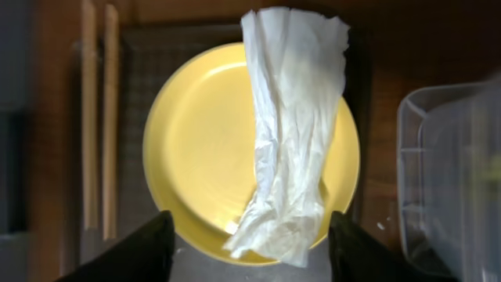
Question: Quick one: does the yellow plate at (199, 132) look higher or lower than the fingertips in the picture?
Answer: The yellow plate at (199, 132) is higher in the picture.

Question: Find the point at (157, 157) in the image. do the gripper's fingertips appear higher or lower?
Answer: In the image, the gripper's fingertips appear lower than the point at (157, 157).

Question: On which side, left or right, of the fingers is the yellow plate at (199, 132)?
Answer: For the yellow plate, it's left.

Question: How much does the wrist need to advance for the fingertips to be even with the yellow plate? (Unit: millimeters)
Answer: Estimated 146 mm.

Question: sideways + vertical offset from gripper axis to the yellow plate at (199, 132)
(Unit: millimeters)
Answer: Shift 47 mm left and 21 mm down.

